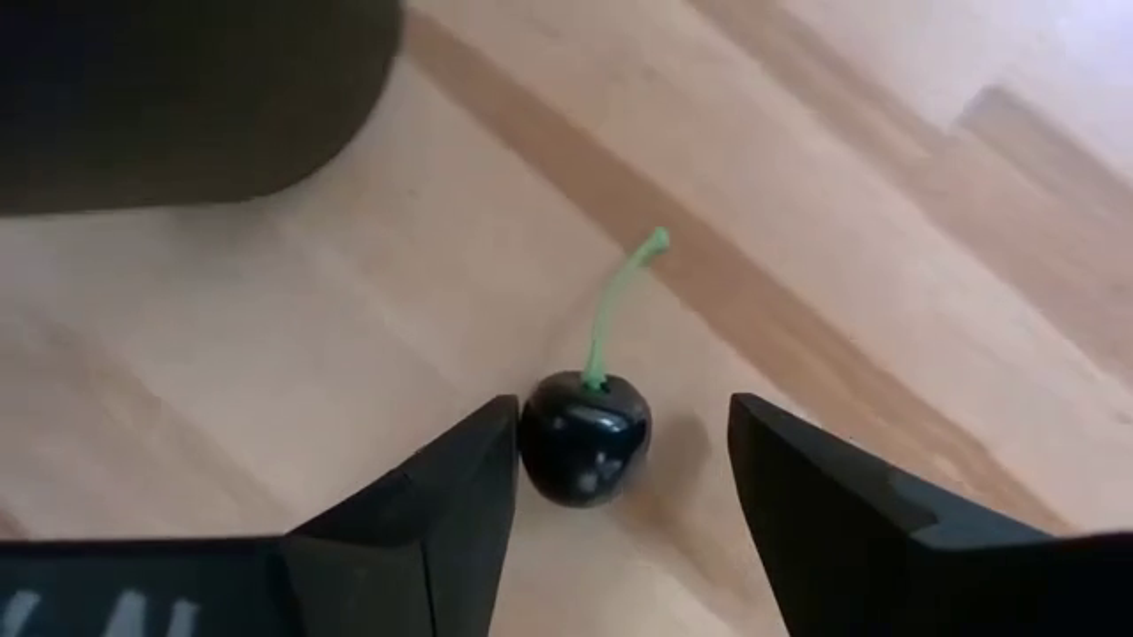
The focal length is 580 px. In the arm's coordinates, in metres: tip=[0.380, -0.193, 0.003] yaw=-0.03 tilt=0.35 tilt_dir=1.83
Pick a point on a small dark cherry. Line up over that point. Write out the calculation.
Small dark cherry: at (585, 445)
Spot straight below the gripper: (633, 416)
Offset right in the image ~ -0.008 m
Offset up in the image ~ -0.003 m
Image right, in the arm's axes = (cos(yaw), sin(yaw)) = (cos(-0.03), sin(-0.03)) = (1.000, -0.030)
Image up, in the arm's axes = (-sin(yaw), cos(yaw)) = (0.030, 1.000)
Move = offset right * image right + offset up * image up = -0.008 * (1.000, -0.030) + (-0.003) * (0.030, 1.000) = (-0.008, -0.003) m
New position = tip + move = (0.380, -0.193) + (-0.008, -0.003) = (0.372, -0.196) m
Distance to move = sqrt((-0.008)**2 + (-0.003)**2) = 0.009 m
Lined up before moving (within 0.02 m)? 0.009 < 0.02, so yes
